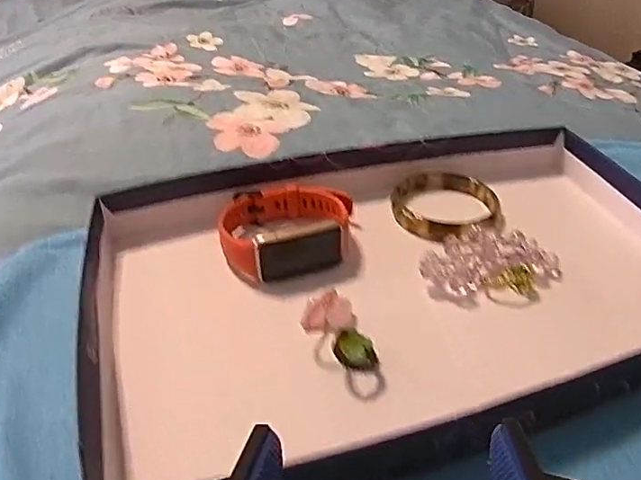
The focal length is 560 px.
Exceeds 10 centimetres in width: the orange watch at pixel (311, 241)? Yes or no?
no
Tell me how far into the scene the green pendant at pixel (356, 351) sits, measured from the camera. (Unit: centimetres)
Roughly 21.7 centimetres.
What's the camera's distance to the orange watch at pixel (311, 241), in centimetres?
It's 25.2 centimetres away.
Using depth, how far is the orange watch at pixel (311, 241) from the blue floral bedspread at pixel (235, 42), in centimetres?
I get 71.3 centimetres.
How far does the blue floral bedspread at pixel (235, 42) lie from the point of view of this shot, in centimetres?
81.3 centimetres from the camera.
